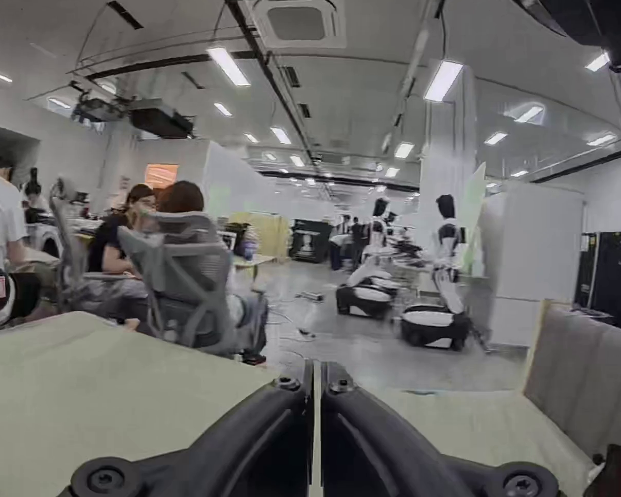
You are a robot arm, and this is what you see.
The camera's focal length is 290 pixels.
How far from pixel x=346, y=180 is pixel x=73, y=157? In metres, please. approx. 7.166 m
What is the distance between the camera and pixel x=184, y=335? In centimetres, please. approx. 113.0 cm
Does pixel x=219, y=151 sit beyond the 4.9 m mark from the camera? yes
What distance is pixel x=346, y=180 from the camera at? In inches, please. approx. 312.6 in
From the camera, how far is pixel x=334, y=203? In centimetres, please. approx. 801.9 cm
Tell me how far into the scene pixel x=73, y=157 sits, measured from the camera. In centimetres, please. approx. 526.6 cm
